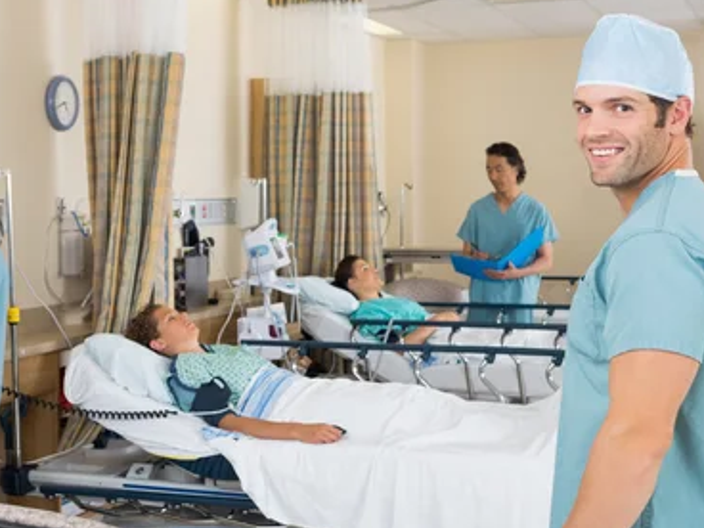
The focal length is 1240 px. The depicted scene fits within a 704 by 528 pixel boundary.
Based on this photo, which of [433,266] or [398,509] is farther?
[433,266]

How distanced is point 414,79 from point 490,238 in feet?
10.0

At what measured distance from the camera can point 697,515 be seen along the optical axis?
1677 millimetres

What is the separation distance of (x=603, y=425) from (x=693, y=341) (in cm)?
15

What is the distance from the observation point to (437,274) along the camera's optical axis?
9671 mm

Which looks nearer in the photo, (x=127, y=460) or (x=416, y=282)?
(x=127, y=460)

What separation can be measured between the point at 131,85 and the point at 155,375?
1501 mm

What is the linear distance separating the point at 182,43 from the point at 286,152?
1.89 meters

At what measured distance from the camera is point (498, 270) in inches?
260

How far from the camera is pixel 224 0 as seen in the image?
6875 mm

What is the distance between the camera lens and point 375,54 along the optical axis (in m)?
9.37

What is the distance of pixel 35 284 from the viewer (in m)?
5.21

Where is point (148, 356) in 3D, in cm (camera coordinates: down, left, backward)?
(31, 68, -414)

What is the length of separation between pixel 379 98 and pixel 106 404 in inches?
234

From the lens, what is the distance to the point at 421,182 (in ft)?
32.2

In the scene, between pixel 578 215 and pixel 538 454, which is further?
pixel 578 215

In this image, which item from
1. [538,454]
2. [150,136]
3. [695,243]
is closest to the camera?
[695,243]

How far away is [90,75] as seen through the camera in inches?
203

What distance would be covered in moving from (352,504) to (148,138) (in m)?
2.08

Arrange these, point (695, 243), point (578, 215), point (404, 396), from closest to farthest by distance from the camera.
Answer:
point (695, 243), point (404, 396), point (578, 215)

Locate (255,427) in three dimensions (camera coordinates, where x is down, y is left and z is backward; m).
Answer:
(0.51, 0.30, -3.87)

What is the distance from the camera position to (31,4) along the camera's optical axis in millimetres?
5164

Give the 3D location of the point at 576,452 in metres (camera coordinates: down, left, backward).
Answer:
(0.26, -0.31, -1.71)
